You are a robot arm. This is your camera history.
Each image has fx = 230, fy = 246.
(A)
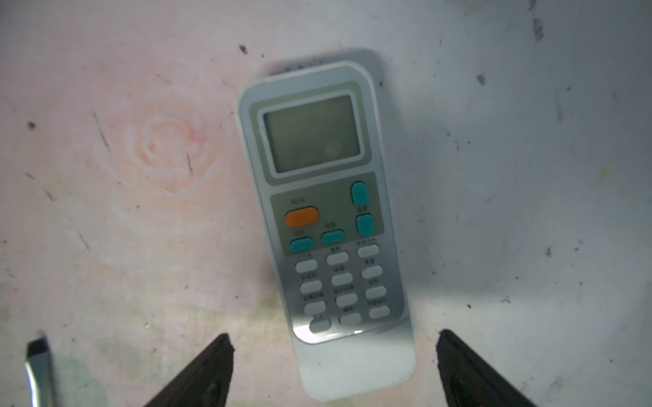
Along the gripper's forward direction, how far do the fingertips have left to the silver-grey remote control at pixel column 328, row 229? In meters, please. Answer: Something like 0.023 m.
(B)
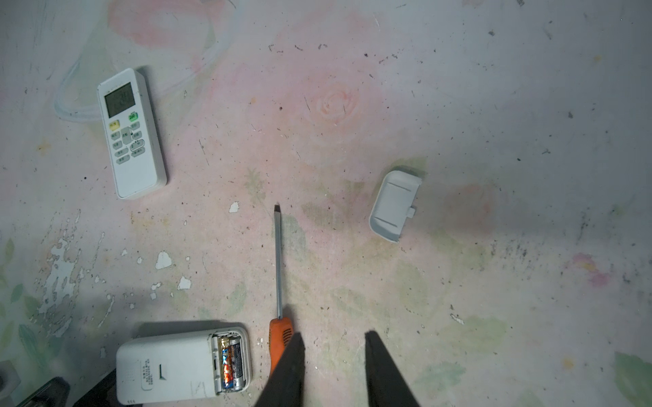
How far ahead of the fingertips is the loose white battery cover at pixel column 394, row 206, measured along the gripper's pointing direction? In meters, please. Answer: About 0.124 m along the axis.
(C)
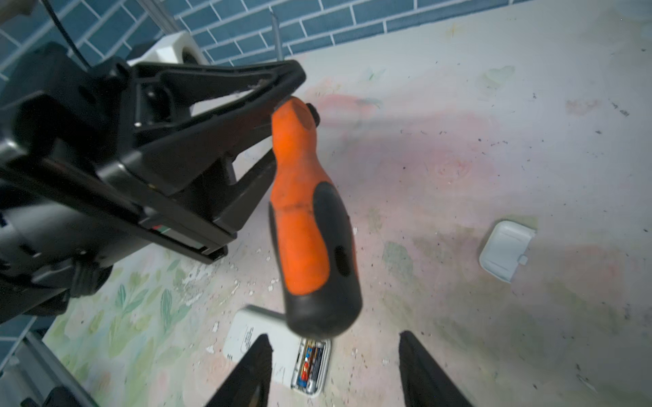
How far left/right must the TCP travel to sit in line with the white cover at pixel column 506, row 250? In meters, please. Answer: That's 0.176 m to the right.
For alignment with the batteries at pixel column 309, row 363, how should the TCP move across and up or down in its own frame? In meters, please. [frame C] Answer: 0.021 m to the left and 0.150 m down, roughly.
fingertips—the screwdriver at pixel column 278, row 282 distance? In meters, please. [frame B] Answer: I'd put it at 0.132 m.
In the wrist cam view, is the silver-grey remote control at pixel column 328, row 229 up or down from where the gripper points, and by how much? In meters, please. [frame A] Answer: Should be 0.037 m up.
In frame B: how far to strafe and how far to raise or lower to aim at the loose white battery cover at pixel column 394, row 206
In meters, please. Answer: Shift it 0.059 m to the right and 0.000 m up.
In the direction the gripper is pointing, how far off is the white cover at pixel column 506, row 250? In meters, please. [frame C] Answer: Approx. 0.125 m.
